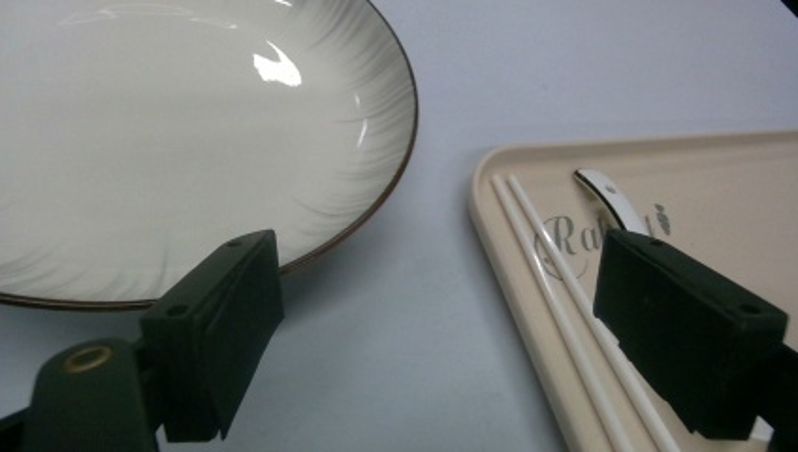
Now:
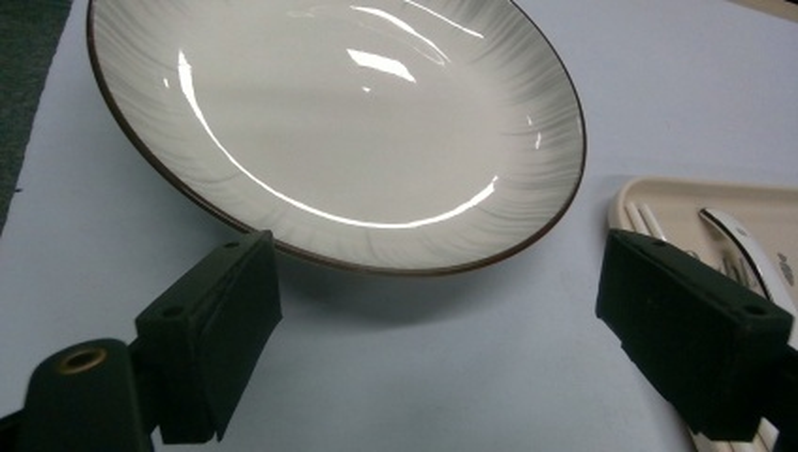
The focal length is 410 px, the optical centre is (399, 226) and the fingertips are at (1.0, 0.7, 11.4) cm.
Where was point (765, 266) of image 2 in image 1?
[632, 220]
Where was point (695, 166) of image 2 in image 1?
[571, 127]
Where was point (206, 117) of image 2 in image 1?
out of view
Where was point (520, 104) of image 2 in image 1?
[361, 87]
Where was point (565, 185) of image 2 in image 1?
[390, 171]
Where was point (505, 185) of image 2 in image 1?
[337, 178]
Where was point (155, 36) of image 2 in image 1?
out of view
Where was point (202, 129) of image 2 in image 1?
out of view
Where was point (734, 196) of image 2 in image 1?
[609, 153]
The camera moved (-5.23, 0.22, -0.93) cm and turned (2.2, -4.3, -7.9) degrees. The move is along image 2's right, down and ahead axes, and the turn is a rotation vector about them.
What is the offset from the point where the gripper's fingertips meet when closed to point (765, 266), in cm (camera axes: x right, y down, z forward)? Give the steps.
Match in image 1: (632, 220)
Lens distortion: small
Without the rotation = (632, 220) rotated by (-2.2, 4.3, 7.9) degrees = (672, 272)
Disparity in x = 672 − 765 = -93 px
Pixels from centre = 672 − 399 = 273 px
Depth = (focal length × move right − pixels from centre × move ahead) ÷ disparity = (410 × (-5.23) − 273 × (-0.93)) ÷ (-93) = (-2144.3 − (-253.89)) ÷ (-93) = -1890.41 ÷ (-93) = 20.3 cm
Right of the camera ≈ 18.3 cm
Down from the camera ≈ 2.0 cm
From the fingertips = (right, down, depth) − fingertips = (18.3, 2.0, 20.3) − (1.0, 0.7, 11.4) = (17.3, 1.3, 8.9) cm
If I closed now, would that point be between the fingertips? no
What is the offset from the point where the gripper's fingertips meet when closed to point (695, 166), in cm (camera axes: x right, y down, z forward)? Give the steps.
Match in image 1: (571, 127)
Lens distortion: small
Without the rotation = (571, 127) rotated by (-2.2, 4.3, 7.9) degrees = (618, 168)
Disparity in x = 618 − 695 = -77 px
Pixels from centre = 618 − 399 = 219 px
Depth = (focal length × move right − pixels from centre × move ahead) ÷ disparity = (410 × (-5.23) − 219 × (-0.93)) ÷ (-77) = (-2144.3 − (-203.67)) ÷ (-77) = -1940.63 ÷ (-77) = 25.2 cm
Right of the camera ≈ 18.4 cm
Down from the camera ≈ -3.7 cm
From the fingertips = (right, down, depth) − fingertips = (18.4, -3.7, 25.2) − (1.0, 0.7, 11.4) = (17.4, -4.4, 13.8) cm
If I closed now, would that point be between the fingertips? no
